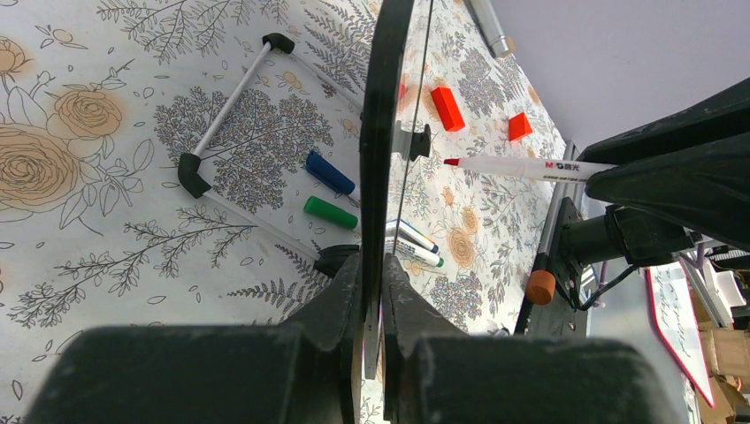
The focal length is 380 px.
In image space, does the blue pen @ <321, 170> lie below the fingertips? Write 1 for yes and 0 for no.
0
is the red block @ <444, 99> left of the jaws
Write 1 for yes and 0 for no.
0
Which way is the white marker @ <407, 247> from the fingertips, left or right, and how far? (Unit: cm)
right: 2.7 centimetres
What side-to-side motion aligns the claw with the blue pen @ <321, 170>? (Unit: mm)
left: 38 millimetres
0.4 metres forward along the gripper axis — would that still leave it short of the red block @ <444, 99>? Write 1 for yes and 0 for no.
0
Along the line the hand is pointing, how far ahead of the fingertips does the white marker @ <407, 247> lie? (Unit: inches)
approx. 3.9 inches
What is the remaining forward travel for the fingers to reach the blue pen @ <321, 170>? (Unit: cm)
approx. 12.1 centimetres
